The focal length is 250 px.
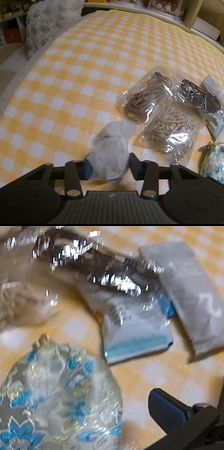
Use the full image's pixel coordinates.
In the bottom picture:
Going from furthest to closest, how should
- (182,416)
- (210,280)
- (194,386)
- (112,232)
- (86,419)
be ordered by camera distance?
(112,232) > (210,280) > (194,386) > (86,419) > (182,416)

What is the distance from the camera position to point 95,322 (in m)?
0.231

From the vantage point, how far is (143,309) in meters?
0.223

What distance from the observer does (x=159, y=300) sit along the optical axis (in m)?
0.235

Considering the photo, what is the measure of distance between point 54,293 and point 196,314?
0.457ft

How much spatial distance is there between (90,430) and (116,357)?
0.081 m

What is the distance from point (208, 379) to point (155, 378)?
0.055m

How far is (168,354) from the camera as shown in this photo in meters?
0.230

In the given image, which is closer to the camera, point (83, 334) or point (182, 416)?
point (182, 416)

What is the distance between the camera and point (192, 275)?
262 millimetres

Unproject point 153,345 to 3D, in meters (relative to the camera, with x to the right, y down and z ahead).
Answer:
(0.037, 0.006, 0.219)

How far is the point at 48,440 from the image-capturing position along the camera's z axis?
13.1 cm

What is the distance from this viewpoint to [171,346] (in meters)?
0.236

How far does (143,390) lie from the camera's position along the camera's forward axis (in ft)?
0.672

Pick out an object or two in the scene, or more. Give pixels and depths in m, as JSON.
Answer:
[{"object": "grey pouch", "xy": [196, 299], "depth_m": 0.242}, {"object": "blue-edged packet", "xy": [134, 333], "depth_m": 0.213}, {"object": "blue-flowered pouch", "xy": [56, 397], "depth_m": 0.146}]

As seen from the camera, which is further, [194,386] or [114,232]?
[114,232]

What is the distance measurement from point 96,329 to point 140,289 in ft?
0.180

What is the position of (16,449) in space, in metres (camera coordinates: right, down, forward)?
(-0.052, 0.065, 0.127)
